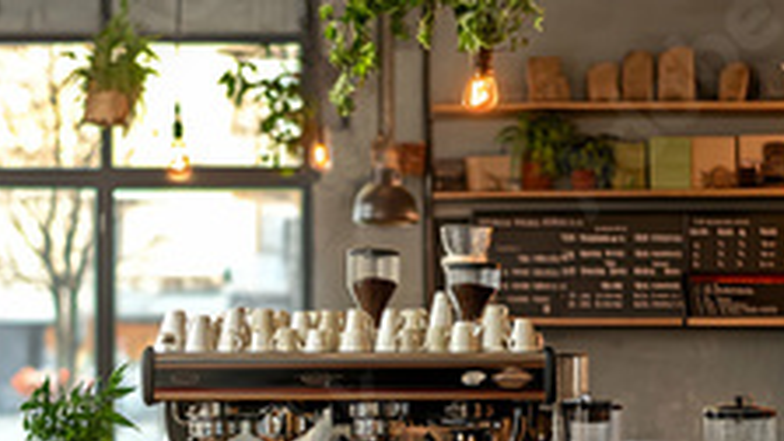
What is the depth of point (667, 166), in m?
7.43
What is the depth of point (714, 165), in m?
7.48
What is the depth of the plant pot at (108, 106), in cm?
646.9
